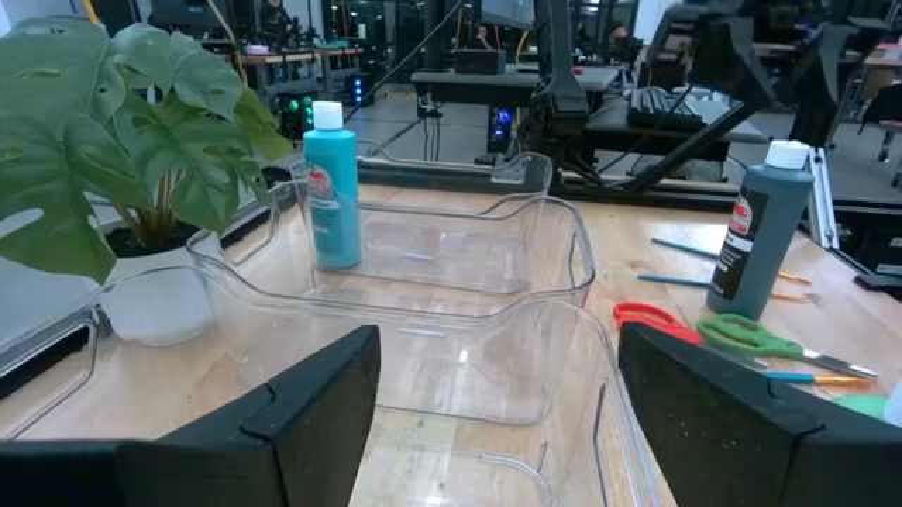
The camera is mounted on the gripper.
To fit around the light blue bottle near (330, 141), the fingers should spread 4.6 centimeters.
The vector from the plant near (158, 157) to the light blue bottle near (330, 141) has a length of 18.0 centimeters.
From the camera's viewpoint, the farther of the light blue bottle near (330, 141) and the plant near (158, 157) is the light blue bottle.
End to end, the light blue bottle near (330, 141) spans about 16.5 centimeters.
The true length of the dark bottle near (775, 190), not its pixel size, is 15.7 centimeters.
